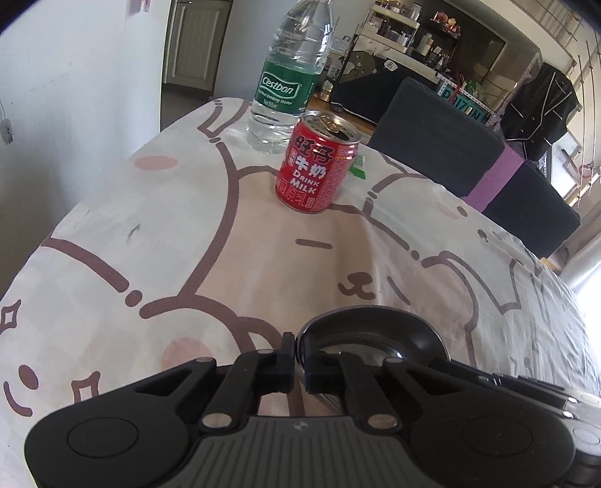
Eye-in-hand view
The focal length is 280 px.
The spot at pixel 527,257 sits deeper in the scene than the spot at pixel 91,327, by 264 millimeters.
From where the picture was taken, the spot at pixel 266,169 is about 310 millimeters away.
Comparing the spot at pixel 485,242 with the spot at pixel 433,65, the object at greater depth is the spot at pixel 433,65.
